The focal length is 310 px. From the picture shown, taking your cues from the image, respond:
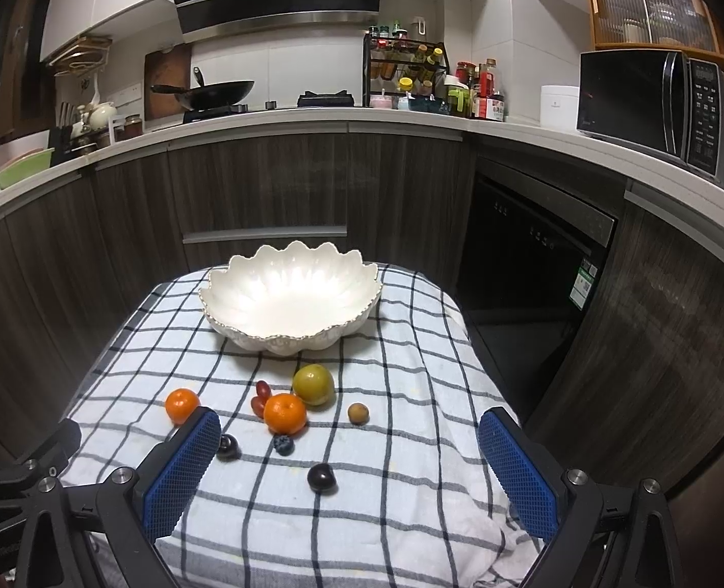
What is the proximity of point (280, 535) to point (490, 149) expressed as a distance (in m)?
0.939

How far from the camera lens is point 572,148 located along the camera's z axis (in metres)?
0.410

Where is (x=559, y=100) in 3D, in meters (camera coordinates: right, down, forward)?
(0.604, -0.602, 0.681)

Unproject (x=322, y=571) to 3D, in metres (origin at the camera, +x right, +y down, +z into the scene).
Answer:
(-0.030, 0.226, 0.180)

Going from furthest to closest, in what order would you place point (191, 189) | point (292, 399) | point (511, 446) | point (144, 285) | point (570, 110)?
point (144, 285) > point (191, 189) > point (570, 110) > point (292, 399) > point (511, 446)

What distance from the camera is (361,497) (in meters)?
0.248

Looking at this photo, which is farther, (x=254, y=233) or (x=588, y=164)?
(x=254, y=233)

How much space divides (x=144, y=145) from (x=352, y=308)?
888mm

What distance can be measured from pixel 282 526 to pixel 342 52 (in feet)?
5.172

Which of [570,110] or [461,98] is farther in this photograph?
[461,98]

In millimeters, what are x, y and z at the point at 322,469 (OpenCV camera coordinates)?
(-35, 160, 255)

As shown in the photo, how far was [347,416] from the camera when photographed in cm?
33.6

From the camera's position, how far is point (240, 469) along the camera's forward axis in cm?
26.4

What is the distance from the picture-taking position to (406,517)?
22.7 centimetres

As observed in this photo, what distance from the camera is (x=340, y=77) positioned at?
117.6 centimetres

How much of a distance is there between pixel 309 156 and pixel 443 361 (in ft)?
2.408

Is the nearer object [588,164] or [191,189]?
[588,164]

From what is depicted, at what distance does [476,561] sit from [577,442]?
1.297 ft

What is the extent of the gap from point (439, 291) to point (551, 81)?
86.8 cm

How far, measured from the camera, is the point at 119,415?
0.292m

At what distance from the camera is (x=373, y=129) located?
2.758 feet

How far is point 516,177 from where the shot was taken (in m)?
0.650

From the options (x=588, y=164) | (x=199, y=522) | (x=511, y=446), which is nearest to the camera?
(x=511, y=446)
